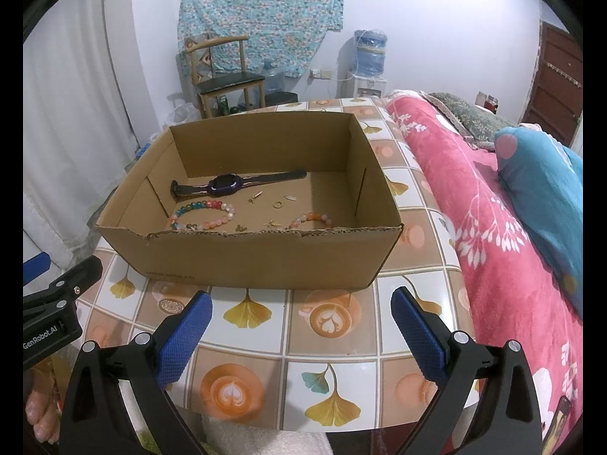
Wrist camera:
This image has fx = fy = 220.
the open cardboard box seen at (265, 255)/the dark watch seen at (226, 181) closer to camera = open cardboard box
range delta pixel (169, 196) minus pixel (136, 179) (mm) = 84
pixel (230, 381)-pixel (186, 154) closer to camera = pixel (230, 381)
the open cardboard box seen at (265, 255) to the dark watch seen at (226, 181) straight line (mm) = 206
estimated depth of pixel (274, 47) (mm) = 1331
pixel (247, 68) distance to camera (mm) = 1430
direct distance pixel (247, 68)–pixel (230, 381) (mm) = 1948
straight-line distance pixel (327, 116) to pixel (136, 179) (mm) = 279
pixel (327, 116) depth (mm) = 297
